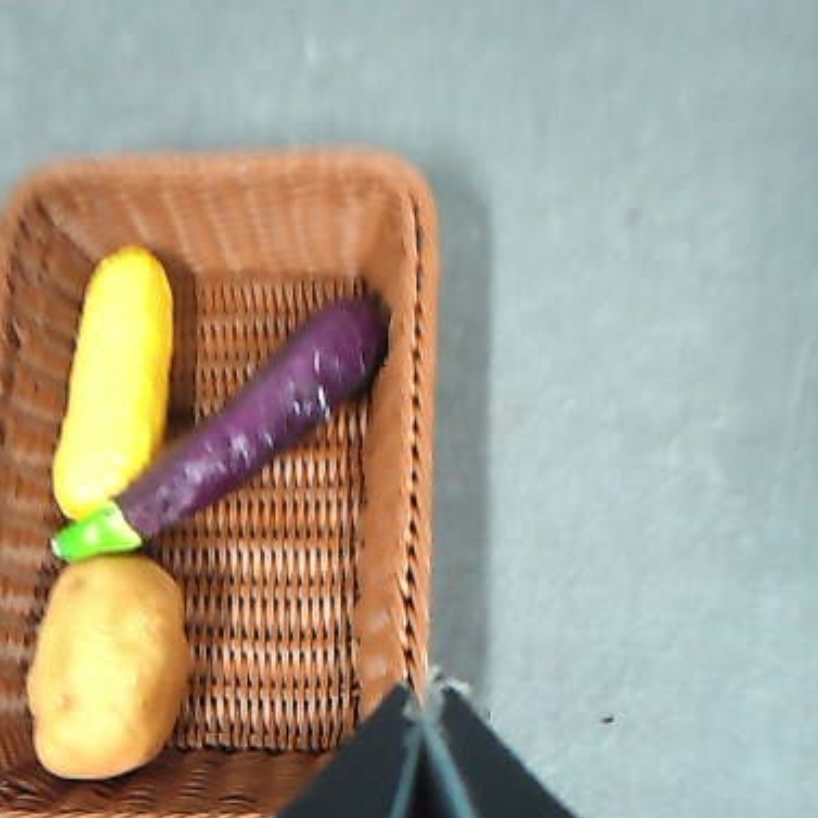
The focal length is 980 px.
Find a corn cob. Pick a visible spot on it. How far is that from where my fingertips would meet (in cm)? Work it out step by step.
Where the fingertips would meet: pixel (432, 706), depth ≈ 13.4 cm
Corn cob: pixel (116, 411), depth ≈ 41.8 cm
Forward = object depth - fingertip depth = 41.8 - 13.4 = 28.4 cm
Right of the fingertips ≈ -13.5 cm
Down from the fingertips ≈ -7.1 cm
Total distance = √(forward² + right² + down²) = √(28.4² + (-13.5)² + (-7.1)²) = 32.2 cm
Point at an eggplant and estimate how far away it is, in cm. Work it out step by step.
Location: (246, 430)
Edge pixels: (105, 552), (383, 314)
Size in pixels = √((383 - 105)² + (552 - 314)²) = 366 px
Physical size ≈ 15.6 cm
Depth = focal length × physical size / size in pixels = 980 × 15.6 / 366 = 41.8 cm
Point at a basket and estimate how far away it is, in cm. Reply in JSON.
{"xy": [413, 391], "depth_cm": 40.0}
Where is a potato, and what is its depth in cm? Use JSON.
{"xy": [109, 667], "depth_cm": 37.6}
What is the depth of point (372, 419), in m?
0.447
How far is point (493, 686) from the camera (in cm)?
43.3
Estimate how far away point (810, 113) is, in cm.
48.7
